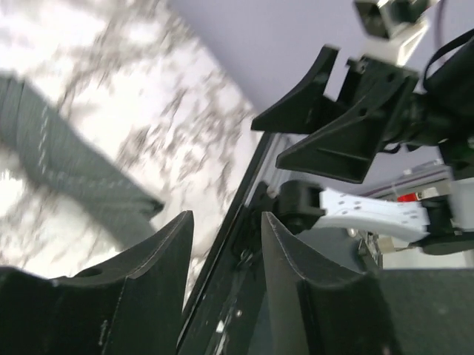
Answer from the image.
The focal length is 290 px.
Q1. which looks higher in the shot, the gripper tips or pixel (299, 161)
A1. Pixel (299, 161).

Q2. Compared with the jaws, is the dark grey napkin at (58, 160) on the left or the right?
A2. Left.

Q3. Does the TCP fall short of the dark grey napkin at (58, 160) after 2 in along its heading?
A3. Yes.

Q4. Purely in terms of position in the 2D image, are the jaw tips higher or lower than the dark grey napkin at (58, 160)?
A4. Lower.

